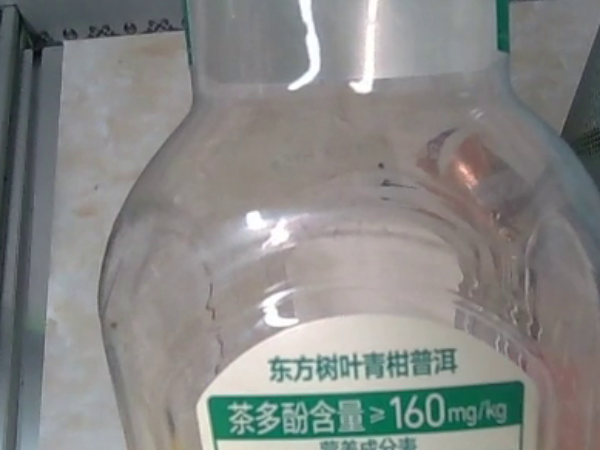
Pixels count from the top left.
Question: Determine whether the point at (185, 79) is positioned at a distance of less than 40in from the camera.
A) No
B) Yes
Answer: B

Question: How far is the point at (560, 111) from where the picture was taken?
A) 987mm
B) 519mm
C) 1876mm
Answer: B

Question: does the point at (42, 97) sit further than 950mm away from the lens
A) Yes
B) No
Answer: B

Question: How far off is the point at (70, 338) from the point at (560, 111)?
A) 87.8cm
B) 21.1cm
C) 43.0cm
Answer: C

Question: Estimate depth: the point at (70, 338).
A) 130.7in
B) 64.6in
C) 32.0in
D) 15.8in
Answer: D

